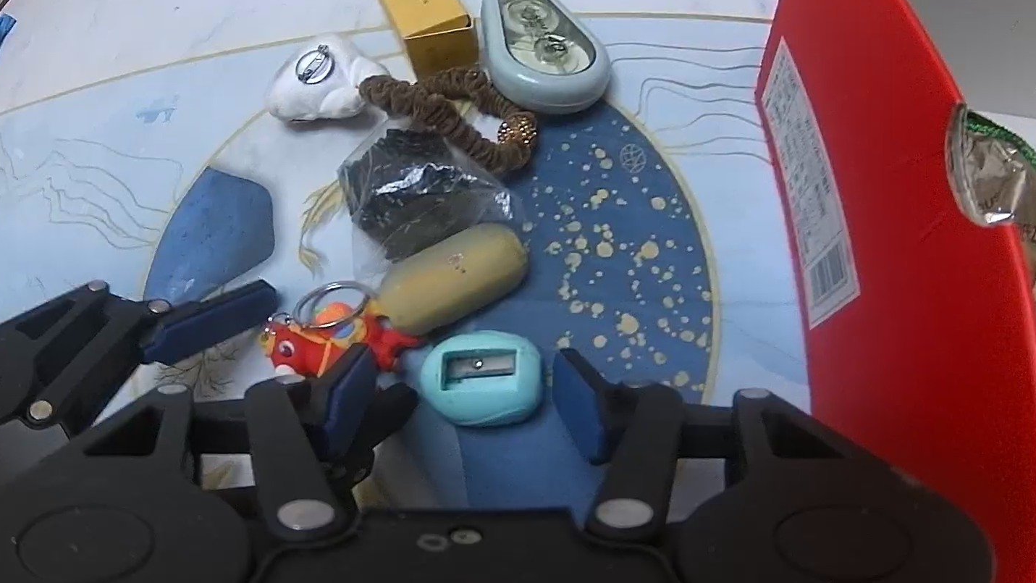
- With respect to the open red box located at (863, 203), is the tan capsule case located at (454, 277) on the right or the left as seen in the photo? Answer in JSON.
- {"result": "left"}
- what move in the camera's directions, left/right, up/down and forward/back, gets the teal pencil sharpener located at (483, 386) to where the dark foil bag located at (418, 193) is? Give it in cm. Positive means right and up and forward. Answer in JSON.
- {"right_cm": -2.2, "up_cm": 6.1, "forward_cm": 2.4}
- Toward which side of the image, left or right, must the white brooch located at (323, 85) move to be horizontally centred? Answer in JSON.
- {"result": "right"}
